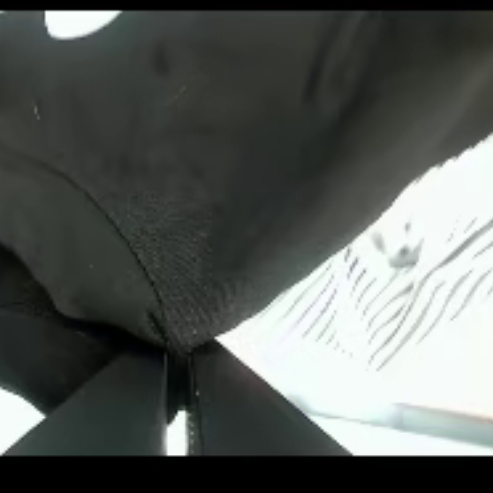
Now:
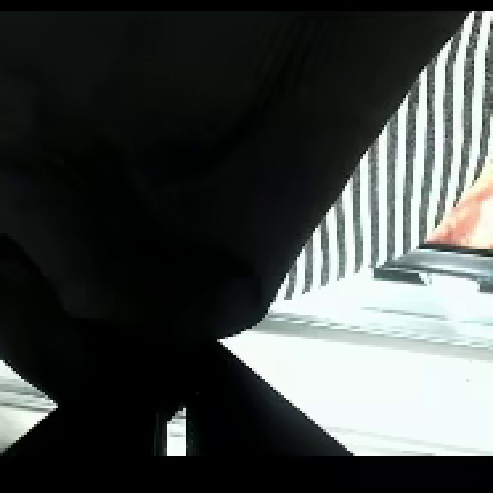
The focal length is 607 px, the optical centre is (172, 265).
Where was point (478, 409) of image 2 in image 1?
out of view
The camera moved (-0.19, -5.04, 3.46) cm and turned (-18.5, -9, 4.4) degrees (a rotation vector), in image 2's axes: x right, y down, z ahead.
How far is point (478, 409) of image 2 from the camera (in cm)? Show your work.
In image 1: out of view, so can't triangulate
Depth by eye ≈ 39.8 cm
